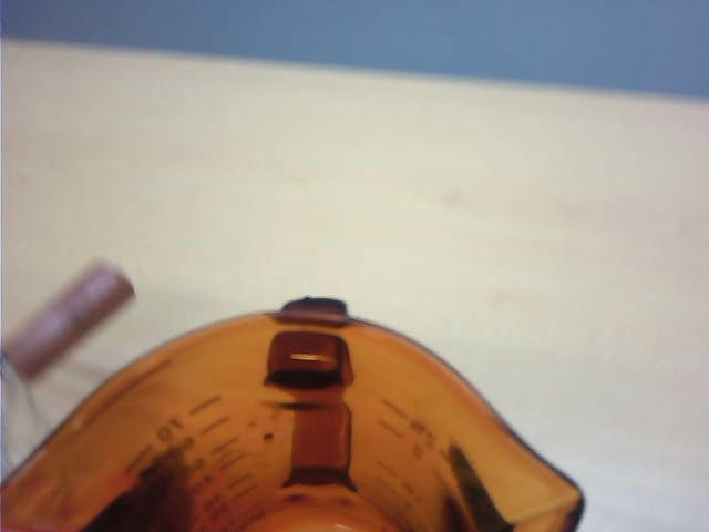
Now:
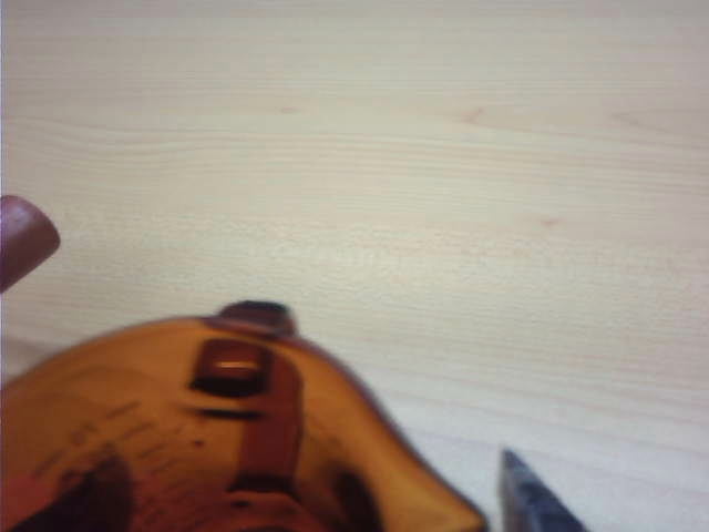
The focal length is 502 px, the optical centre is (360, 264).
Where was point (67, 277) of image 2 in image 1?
[122, 316]
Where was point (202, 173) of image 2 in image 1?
[229, 232]
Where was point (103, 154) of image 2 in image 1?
[146, 207]
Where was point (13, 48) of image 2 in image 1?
[56, 92]
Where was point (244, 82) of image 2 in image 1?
[264, 148]
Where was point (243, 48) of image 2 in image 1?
[263, 113]
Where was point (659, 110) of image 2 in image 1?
[603, 204]
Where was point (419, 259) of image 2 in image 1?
[400, 320]
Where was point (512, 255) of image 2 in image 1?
[472, 322]
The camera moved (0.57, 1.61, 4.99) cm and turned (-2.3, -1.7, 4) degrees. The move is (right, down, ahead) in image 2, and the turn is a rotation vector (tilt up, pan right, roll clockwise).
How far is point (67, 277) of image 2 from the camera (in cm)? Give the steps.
In image 1: (122, 316)
Lens distortion: small
With the camera's turn undone = (122, 316) rotated by (2.3, 1.7, -4) degrees = (144, 311)
Shift in x = 144 - 67 = 77 px
Pixels from centre = 144 - 360 = -216 px
Depth = (focal length * move right - pixels from centre * move ahead) / shift = (502 * 0.57 - (-216) * 4.99) / 77 = (286.14 - (-1077.84)) / 77 = 1363.98 / 77 = 17.7 cm
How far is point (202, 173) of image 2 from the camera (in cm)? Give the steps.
In image 1: (229, 232)
Lens distortion: small
With the camera's turn undone = (229, 232) rotated by (2.3, 1.7, -4) degrees = (242, 221)
Shift in y = 221 - 173 = 48 px
Pixels from centre = 221 - 264 = -43 px
Depth = (focal length * move down - pixels from centre * move ahead) / shift = (502 * 1.61 - (-43) * 4.99) / 48 = (808.22 - (-214.57)) / 48 = 1022.79 / 48 = 21.3 cm
